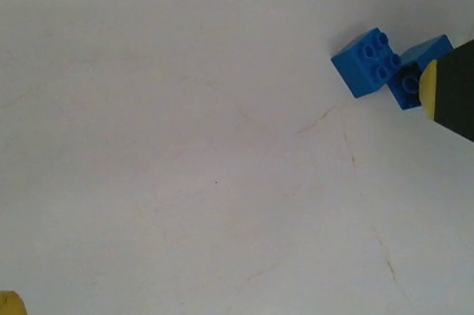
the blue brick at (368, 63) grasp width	4 centimetres
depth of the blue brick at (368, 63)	28 centimetres
